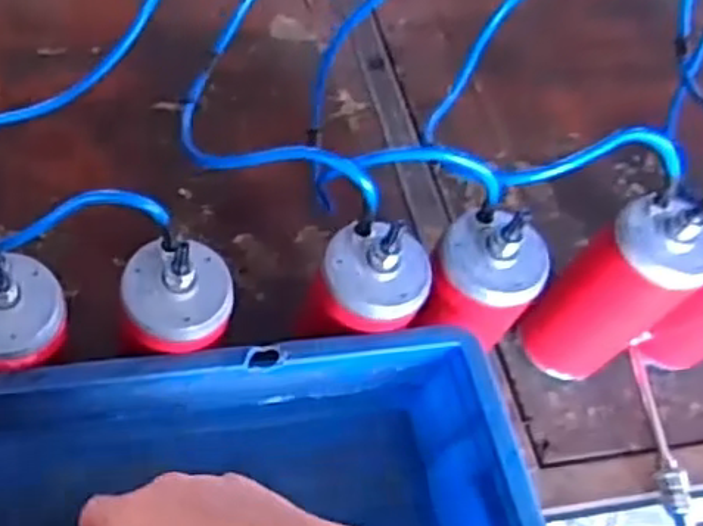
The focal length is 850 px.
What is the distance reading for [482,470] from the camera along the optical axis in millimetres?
598

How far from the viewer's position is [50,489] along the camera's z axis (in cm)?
58.0

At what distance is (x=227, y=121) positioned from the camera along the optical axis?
837 millimetres

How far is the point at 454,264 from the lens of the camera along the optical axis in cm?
62.6

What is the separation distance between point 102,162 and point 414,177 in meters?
0.30

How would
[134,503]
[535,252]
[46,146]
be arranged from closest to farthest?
1. [134,503]
2. [535,252]
3. [46,146]

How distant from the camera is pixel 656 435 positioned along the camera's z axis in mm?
769

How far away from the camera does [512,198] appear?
2.920ft

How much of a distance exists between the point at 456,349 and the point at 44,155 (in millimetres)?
427

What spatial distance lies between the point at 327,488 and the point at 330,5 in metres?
0.55

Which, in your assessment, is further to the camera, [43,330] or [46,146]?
[46,146]

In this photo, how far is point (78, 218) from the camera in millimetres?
748

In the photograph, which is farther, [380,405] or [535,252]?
[380,405]

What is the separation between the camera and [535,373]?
2.588 ft

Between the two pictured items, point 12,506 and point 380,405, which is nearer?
point 12,506

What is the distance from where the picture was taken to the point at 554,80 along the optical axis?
3.253 ft

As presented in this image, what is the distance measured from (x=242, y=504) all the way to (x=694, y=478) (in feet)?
1.69

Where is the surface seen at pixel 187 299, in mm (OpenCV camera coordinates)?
(-108, 24, 548)

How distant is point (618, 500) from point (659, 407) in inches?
3.94

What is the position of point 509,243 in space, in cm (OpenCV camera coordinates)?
(10.2, -1.2, 61.5)

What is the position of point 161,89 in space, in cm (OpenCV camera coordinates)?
(-19.7, -17.8, 85.8)

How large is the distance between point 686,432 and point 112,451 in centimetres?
48.9

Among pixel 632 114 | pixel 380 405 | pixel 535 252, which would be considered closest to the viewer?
pixel 535 252
